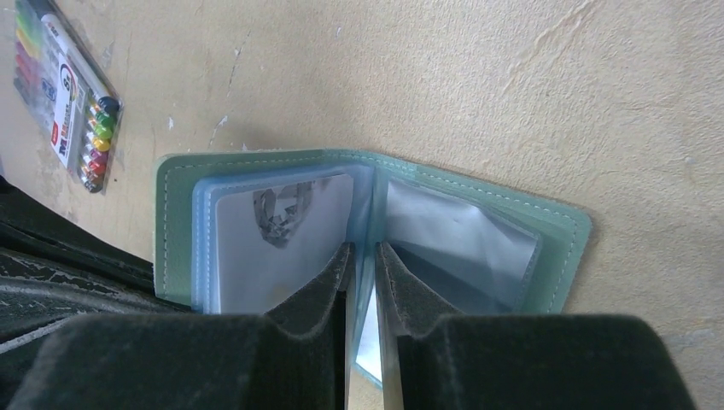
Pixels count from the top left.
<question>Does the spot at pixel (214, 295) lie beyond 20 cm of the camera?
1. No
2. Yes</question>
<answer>1</answer>
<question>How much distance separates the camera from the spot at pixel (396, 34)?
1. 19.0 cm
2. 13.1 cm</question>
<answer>2</answer>
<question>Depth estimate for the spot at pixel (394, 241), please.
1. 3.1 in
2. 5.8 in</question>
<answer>2</answer>
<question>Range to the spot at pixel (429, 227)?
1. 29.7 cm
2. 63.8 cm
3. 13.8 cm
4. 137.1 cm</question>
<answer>3</answer>
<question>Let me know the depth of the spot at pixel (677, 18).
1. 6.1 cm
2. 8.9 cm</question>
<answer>2</answer>
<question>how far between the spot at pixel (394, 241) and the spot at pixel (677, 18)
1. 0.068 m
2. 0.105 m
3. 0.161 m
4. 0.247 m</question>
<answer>2</answer>
